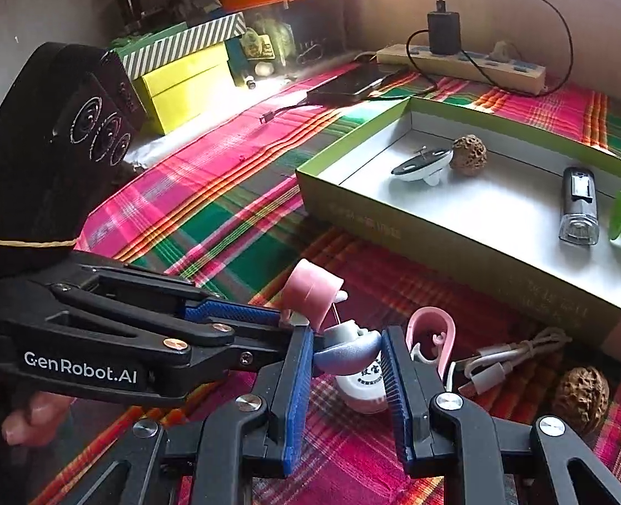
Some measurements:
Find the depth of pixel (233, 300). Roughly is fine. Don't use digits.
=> twenty centimetres
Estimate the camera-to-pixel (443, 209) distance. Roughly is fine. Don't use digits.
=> twenty-one centimetres
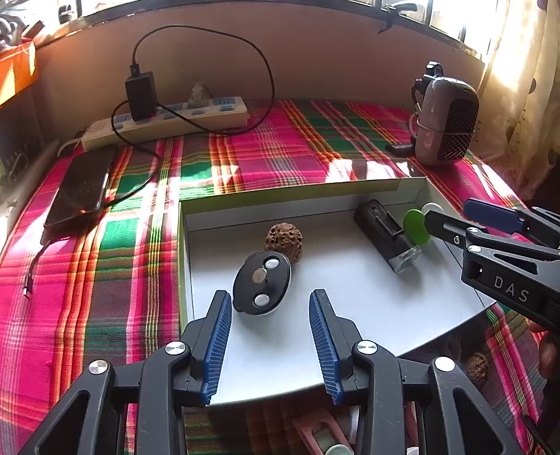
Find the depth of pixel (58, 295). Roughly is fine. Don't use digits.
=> sixteen centimetres
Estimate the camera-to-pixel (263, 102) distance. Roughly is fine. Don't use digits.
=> forty-four centimetres
